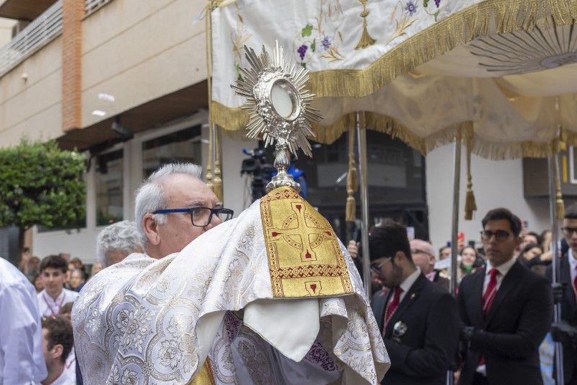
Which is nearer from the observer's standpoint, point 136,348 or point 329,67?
point 136,348

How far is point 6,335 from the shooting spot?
157 inches

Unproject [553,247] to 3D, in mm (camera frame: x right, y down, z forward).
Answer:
(1688, 359, 5624)

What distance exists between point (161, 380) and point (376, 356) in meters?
0.60

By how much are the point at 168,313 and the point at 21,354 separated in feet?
6.87

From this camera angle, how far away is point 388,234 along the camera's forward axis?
14.1 ft

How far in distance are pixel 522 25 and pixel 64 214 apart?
14.0 m

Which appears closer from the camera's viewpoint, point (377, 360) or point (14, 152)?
point (377, 360)

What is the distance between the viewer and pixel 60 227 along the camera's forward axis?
17.9m

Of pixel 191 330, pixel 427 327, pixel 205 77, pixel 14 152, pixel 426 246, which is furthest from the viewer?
pixel 14 152

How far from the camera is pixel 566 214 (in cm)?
555

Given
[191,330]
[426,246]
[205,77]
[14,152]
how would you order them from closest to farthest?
1. [191,330]
2. [426,246]
3. [205,77]
4. [14,152]

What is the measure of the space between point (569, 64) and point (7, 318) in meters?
3.44

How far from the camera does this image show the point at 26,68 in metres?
18.7

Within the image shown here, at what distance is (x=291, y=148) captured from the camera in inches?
94.5

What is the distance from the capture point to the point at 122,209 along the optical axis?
17.4 metres

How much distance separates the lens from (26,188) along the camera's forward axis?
1571 cm

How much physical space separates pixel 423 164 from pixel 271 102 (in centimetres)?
1114

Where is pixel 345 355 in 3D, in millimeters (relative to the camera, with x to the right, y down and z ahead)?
(147, 428, 2215)

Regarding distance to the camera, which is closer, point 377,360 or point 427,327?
point 377,360

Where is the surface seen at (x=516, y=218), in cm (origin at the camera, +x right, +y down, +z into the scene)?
(129, 15, 500)

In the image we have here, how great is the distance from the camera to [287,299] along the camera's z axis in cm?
214

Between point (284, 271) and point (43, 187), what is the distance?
14.5 meters
